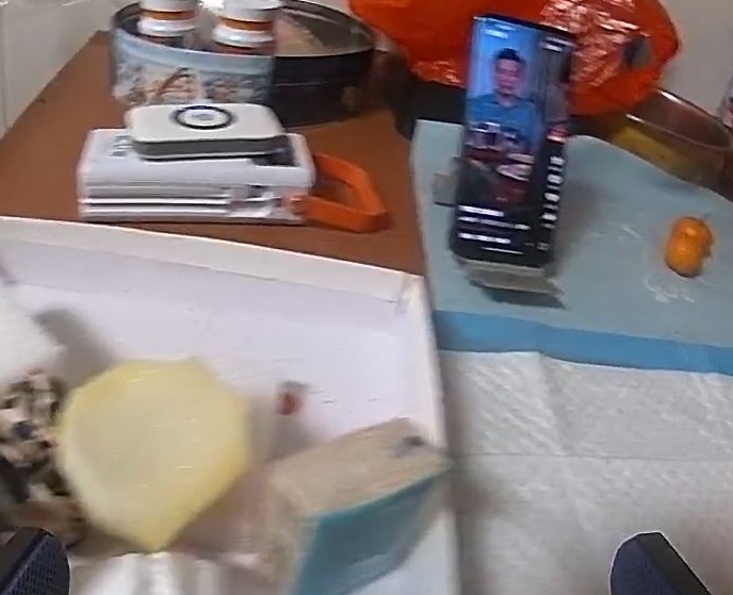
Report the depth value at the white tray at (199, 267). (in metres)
0.34 metres.

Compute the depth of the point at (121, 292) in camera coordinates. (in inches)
Approximately 13 inches.

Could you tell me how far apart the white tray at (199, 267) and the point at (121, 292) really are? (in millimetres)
Roughly 47 millimetres in a straight line.

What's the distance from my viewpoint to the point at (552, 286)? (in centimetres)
About 42 centimetres.

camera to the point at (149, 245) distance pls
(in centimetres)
33 centimetres from the camera.

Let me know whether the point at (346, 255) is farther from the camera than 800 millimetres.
no

